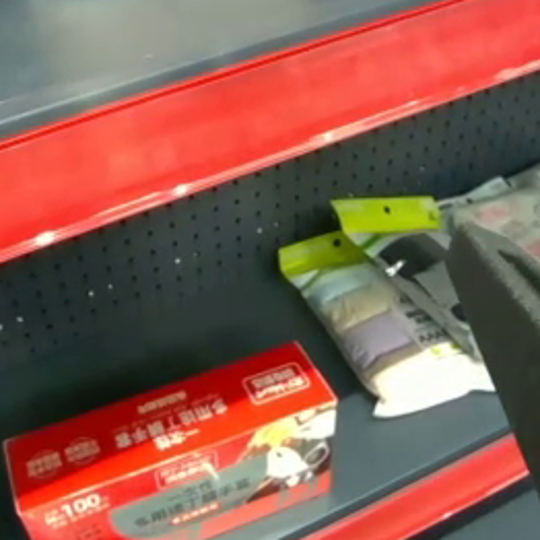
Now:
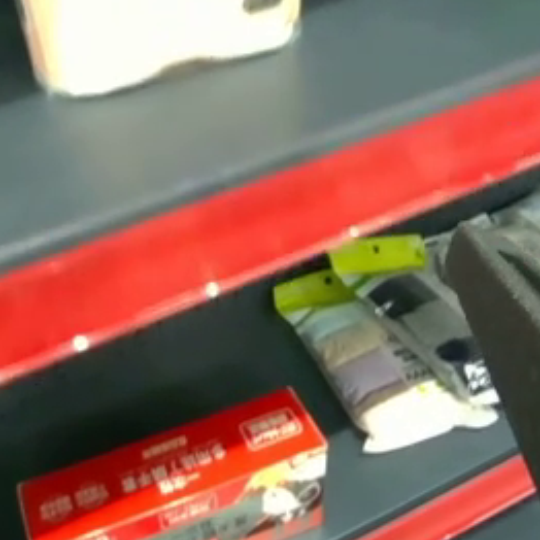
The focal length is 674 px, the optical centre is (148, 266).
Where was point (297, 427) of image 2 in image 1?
[305, 382]
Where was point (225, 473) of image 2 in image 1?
[227, 428]
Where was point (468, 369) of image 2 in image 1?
hidden
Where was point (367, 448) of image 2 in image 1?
[378, 412]
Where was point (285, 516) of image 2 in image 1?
[290, 479]
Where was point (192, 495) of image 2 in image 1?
[191, 452]
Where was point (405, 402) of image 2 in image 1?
[417, 365]
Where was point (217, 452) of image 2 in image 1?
[218, 407]
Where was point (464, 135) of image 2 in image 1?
[500, 15]
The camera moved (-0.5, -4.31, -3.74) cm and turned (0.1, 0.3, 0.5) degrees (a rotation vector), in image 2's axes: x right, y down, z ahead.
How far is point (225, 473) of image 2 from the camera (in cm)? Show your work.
Same point in image 1: (227, 428)
Lens distortion: small
Without the rotation = (227, 428) rotated by (-0.1, -0.3, -0.5) degrees = (225, 428)
Shift in y = 428 - 473 = -45 px
Pixels from centre = 428 - 266 = 162 px
Depth = (focal length * move down - pixels from centre * move ahead) / shift = (674 * (-4.31) - 162 * (-3.74)) / (-45) = (-2904.94 - (-605.88)) / (-45) = -2299.06 / (-45) = 51.1 cm
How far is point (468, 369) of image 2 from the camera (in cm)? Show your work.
Same point in image 1: hidden, so can't triangulate
Estimated depth ~ 63.2 cm
